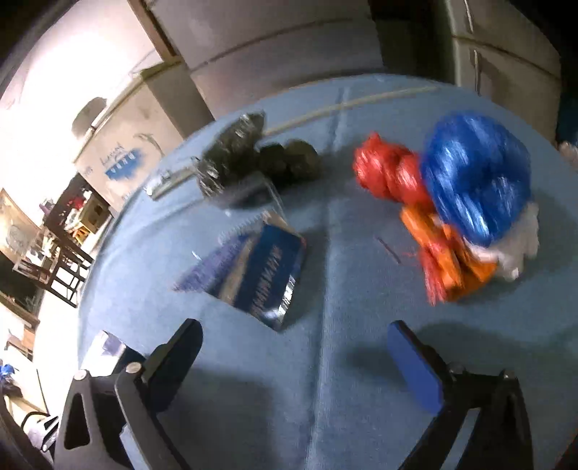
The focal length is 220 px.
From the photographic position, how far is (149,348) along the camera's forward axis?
17.6 cm

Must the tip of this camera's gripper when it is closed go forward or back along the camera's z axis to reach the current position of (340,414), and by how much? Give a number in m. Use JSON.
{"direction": "back", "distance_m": 0.022}

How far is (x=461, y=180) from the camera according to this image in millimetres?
80

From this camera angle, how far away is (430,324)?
11.7 centimetres

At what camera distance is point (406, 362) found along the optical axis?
0.083 metres

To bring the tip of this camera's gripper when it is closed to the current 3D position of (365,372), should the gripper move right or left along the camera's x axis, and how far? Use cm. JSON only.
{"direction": "right", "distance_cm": 4.4}

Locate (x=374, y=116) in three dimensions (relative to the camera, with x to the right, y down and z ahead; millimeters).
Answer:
(123, -205, 269)

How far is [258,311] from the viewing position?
0.149 metres

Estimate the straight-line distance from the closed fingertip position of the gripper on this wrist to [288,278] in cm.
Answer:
3.7

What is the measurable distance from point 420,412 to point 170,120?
1.068 metres

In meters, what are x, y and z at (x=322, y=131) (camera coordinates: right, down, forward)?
(0.044, -0.173, 0.280)

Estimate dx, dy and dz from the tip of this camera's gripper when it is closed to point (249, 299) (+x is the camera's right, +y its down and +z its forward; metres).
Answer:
(-0.030, -0.006, 0.019)

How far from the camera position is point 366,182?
0.171m

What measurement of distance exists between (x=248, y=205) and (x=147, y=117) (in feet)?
2.998

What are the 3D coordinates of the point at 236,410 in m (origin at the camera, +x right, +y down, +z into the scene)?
(-0.039, 0.110, 0.125)

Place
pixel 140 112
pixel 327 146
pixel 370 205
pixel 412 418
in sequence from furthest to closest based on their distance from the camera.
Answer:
1. pixel 140 112
2. pixel 327 146
3. pixel 370 205
4. pixel 412 418

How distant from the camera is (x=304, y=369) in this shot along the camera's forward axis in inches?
5.12

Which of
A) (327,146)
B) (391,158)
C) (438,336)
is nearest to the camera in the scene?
(438,336)

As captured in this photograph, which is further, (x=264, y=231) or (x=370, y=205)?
(x=370, y=205)

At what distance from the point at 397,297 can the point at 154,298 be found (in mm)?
234

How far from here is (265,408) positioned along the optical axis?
0.122 metres

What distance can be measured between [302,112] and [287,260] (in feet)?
1.030

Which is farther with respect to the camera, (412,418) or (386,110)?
(386,110)

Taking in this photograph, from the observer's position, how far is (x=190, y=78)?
2.313 ft

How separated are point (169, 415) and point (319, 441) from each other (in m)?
0.128

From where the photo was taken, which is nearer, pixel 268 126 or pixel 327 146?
pixel 327 146

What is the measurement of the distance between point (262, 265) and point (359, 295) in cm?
7.1
